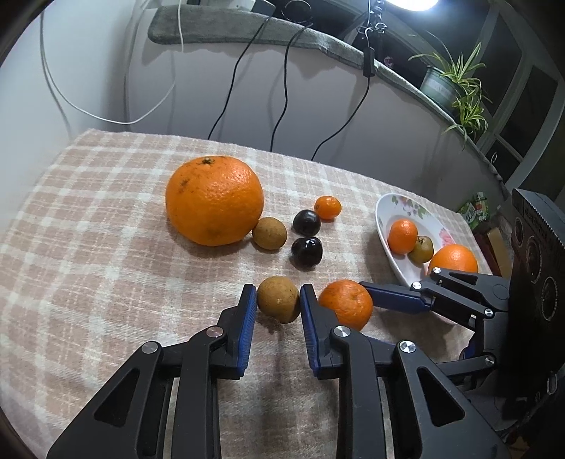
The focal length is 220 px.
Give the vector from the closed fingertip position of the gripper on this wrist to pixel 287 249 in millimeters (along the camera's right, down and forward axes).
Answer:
(8, -22, 52)

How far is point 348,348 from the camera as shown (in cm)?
6.9

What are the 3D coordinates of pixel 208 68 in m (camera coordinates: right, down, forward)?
(-0.128, -0.306, 0.299)

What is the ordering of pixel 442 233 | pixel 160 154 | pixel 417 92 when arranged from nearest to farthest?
1. pixel 160 154
2. pixel 442 233
3. pixel 417 92

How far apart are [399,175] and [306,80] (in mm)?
389

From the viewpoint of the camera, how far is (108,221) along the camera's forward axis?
0.14m

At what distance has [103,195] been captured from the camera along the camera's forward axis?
14.9 cm

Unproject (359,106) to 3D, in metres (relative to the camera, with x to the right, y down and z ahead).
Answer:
(0.175, -0.278, 0.388)

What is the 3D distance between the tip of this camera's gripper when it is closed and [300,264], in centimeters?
5.1

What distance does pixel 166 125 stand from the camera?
37.3 cm

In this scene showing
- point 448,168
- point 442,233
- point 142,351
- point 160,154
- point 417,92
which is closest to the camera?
point 142,351

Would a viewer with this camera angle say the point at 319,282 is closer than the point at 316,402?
No

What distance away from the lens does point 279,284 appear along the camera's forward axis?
0.12m

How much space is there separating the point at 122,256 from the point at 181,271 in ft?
0.16

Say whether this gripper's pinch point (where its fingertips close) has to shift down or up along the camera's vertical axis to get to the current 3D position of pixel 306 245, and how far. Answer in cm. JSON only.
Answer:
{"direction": "up", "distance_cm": 2.6}

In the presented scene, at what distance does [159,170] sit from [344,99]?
1.267ft

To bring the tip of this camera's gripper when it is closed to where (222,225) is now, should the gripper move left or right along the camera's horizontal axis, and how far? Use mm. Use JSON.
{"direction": "left", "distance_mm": 35}

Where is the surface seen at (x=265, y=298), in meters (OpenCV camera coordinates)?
(-0.008, 0.036, 0.120)

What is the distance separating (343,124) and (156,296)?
1.558ft

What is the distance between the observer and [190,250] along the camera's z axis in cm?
15.1

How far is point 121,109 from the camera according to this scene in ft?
0.98

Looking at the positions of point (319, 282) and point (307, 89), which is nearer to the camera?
point (319, 282)

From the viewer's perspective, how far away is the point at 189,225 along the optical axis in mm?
130

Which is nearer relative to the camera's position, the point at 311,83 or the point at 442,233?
the point at 442,233

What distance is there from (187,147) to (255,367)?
0.23 meters

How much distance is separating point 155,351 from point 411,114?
1.972 ft

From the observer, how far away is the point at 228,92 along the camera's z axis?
347 millimetres
